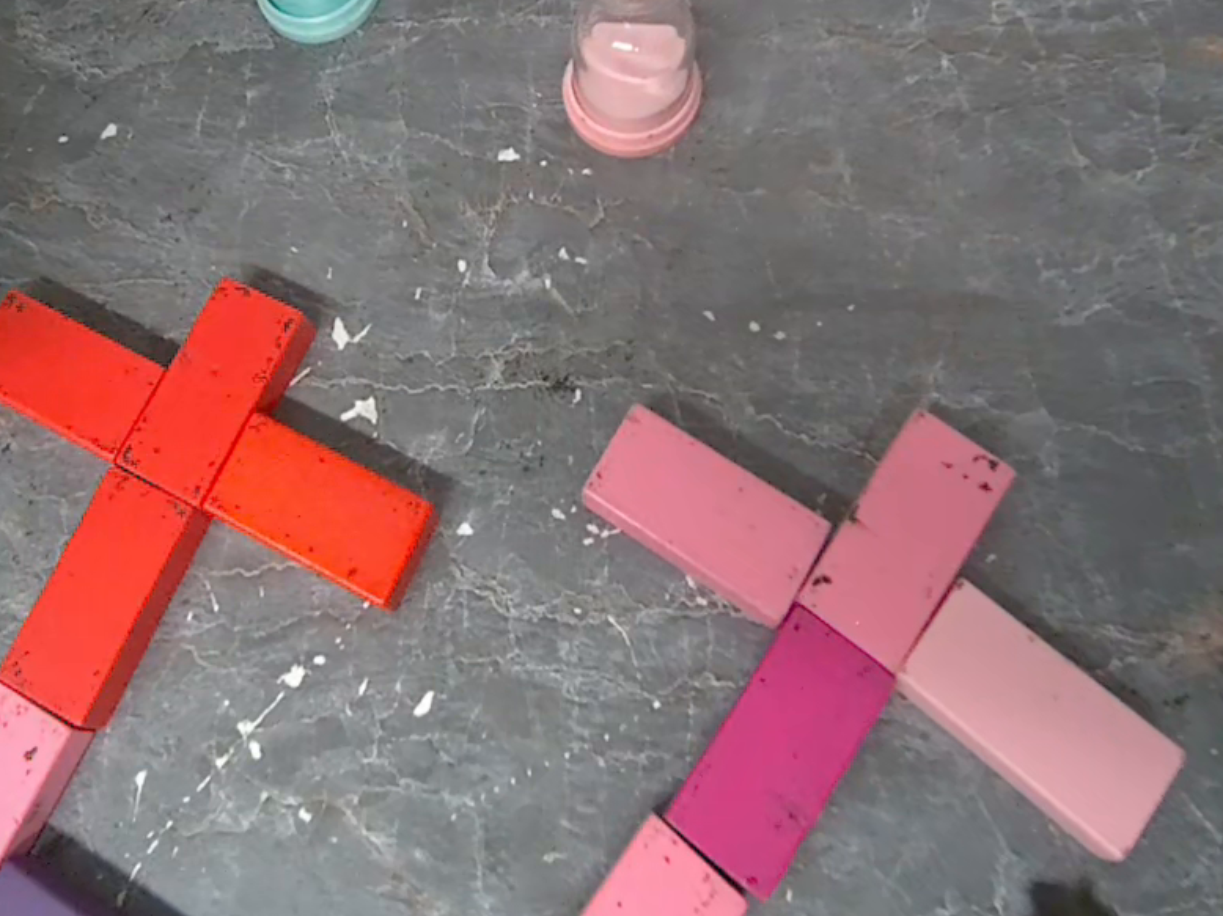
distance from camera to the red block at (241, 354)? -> Estimated at 12.1 inches.
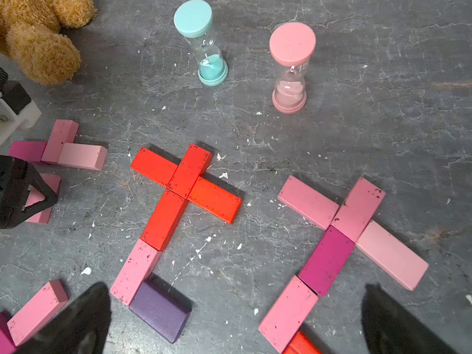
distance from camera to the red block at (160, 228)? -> Estimated at 11.5 inches.
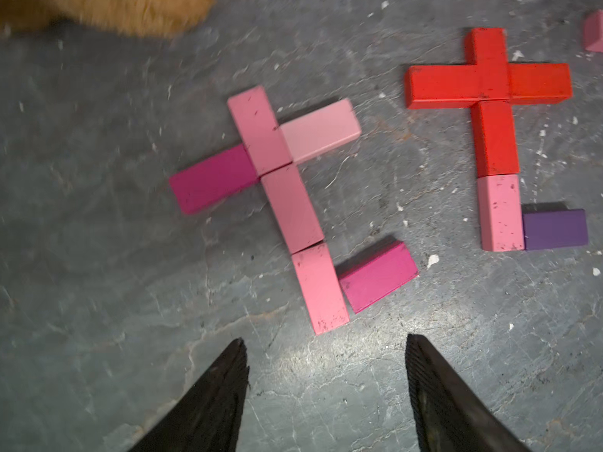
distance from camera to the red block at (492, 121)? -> Estimated at 8.7 inches.
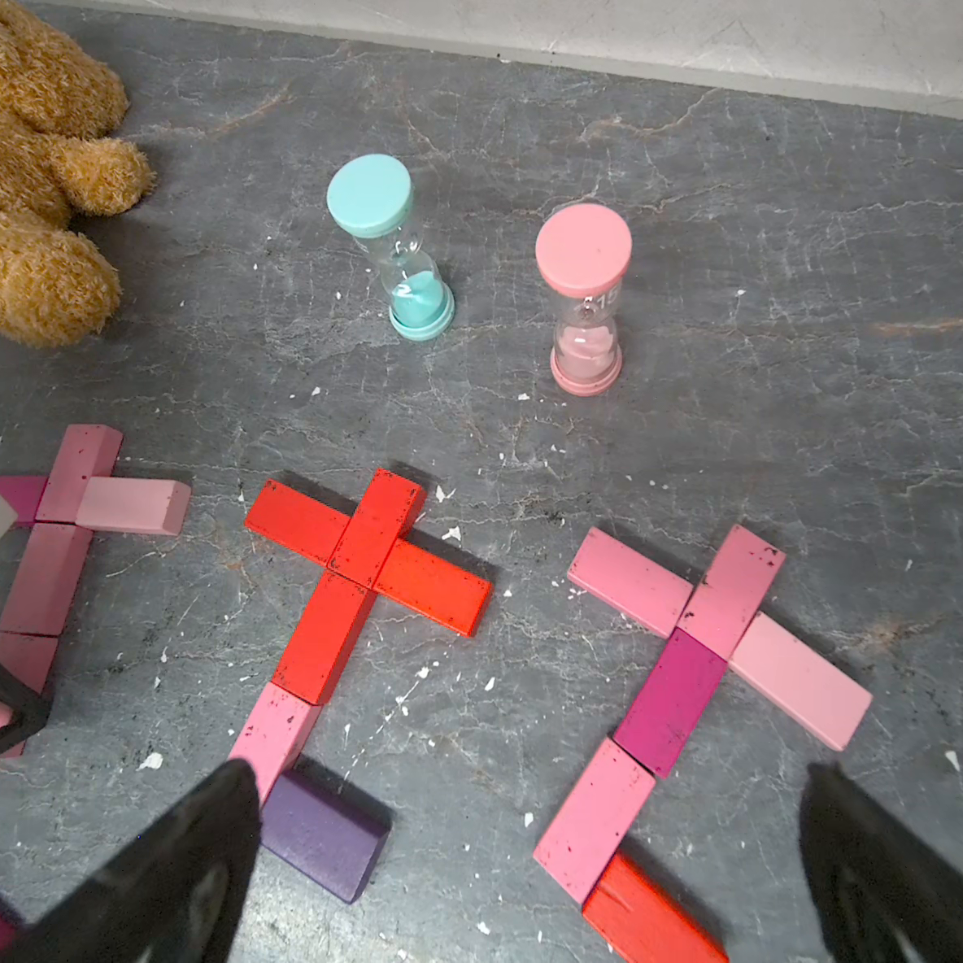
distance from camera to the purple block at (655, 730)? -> Estimated at 10.3 inches.
